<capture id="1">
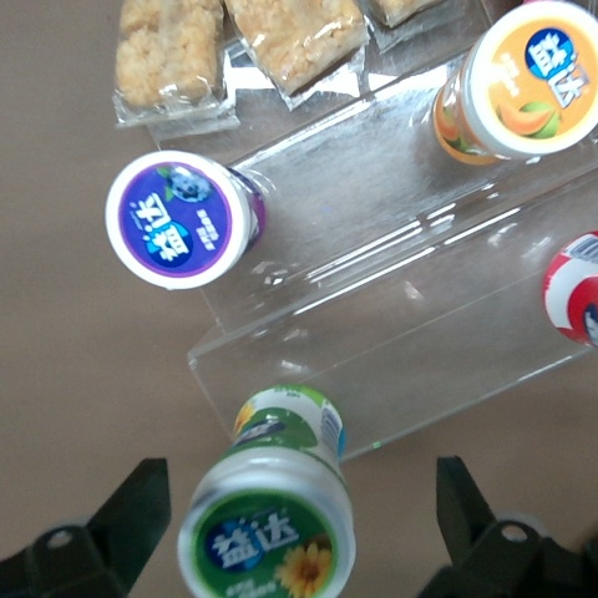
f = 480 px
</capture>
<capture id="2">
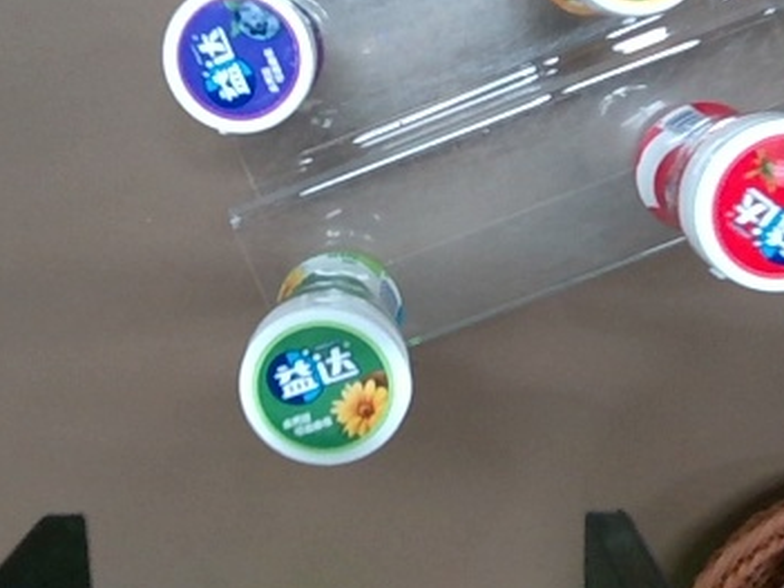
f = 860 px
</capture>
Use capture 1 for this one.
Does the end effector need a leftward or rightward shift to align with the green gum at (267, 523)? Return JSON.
{"value": "left"}
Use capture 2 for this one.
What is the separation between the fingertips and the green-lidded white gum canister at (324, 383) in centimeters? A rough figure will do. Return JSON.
{"value_cm": 12}
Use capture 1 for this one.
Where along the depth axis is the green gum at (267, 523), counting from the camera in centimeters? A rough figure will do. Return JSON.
{"value_cm": 14}
